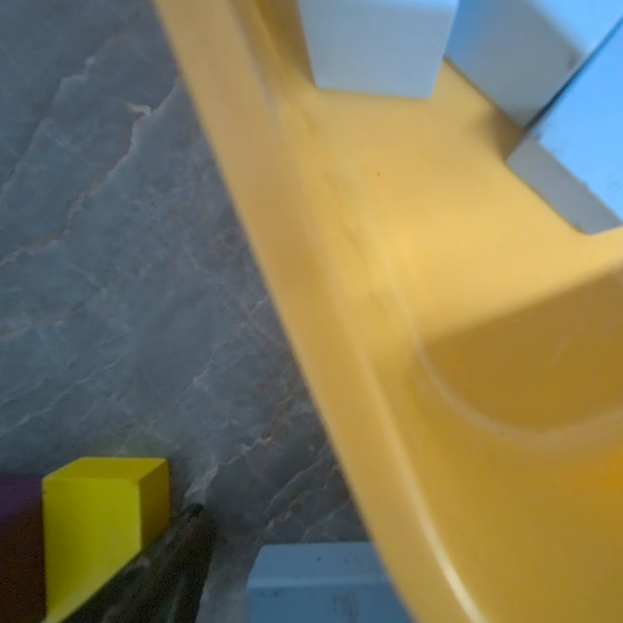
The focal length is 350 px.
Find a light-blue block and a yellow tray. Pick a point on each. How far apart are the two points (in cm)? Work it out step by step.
Light-blue block: at (376, 44), depth ≈ 7.4 cm
Yellow tray: at (590, 407), depth ≈ 9.4 cm
Difference in the image plane ≈ 9.7 cm
Depth difference = 9.4 - 7.4 = 2.0 cm
Distance = sqrt(difference in the image plane^2 + depth difference^2) = sqrt(9.7^2 + 2.0^2) = 9.9 cm
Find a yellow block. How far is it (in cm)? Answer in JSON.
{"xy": [106, 498], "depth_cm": 8.5}
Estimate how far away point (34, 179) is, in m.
0.095
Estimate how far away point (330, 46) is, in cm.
7.6
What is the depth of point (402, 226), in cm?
9.2
